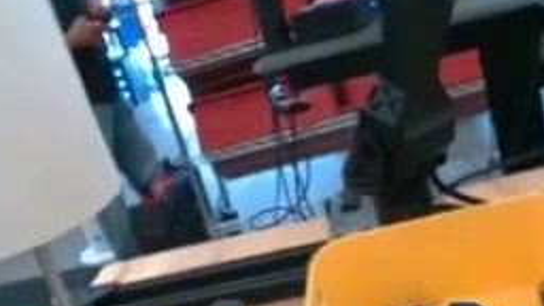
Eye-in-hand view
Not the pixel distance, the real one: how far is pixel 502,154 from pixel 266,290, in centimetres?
57.5 cm
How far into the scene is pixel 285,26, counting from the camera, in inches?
46.2 in
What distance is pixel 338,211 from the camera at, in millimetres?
759 mm
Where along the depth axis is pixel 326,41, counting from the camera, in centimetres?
114.6 cm
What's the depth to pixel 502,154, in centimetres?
108.2 cm
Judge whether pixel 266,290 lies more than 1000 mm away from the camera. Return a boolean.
false
